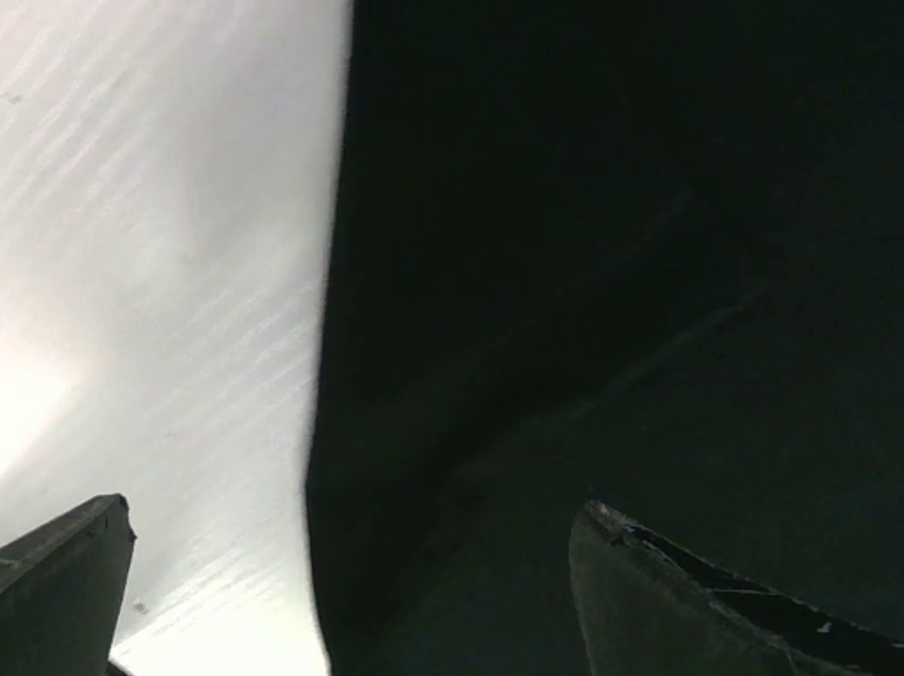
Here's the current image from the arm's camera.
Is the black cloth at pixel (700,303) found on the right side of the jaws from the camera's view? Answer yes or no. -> Yes
